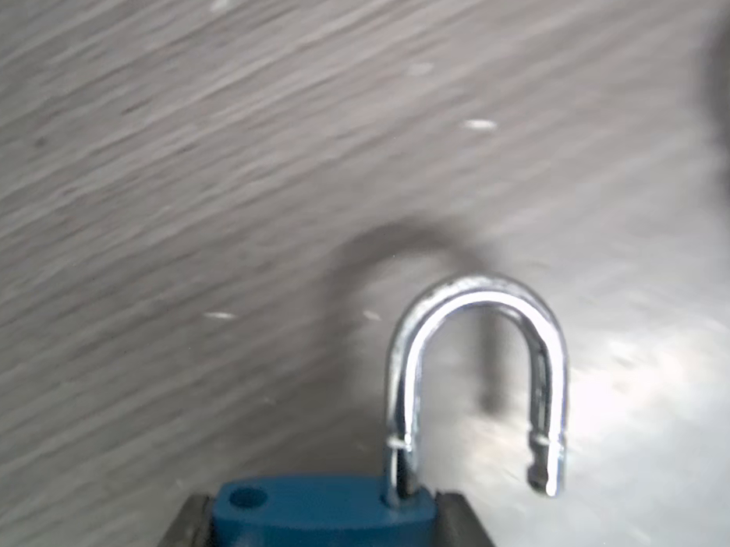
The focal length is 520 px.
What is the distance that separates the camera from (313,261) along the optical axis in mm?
103

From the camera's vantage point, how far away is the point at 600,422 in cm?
11.3

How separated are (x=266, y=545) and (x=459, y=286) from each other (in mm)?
50

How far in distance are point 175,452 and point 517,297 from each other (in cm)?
7.3

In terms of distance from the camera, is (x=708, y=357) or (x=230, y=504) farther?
(x=708, y=357)

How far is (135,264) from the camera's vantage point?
3.95 inches

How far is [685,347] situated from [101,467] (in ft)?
0.395

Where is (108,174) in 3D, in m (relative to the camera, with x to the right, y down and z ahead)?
(-0.051, -0.018, 0.097)

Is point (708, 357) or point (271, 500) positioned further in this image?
point (708, 357)

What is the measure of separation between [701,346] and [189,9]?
0.118m

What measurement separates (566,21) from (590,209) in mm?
34

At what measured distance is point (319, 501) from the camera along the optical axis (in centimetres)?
9.1

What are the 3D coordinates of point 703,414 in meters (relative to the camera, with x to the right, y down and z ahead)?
(0.067, 0.026, 0.114)

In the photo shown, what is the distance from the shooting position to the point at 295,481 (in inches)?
3.79

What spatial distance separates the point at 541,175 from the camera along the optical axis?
0.341ft

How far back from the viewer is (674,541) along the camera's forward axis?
11.9 centimetres

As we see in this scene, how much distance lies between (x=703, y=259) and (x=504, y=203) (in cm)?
4.0

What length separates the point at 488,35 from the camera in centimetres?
9.9

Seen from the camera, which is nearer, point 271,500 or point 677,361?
point 271,500

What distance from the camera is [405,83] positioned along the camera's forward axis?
0.099 meters

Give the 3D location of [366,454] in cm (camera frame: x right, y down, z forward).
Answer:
(0.0, 3.4, 11.0)
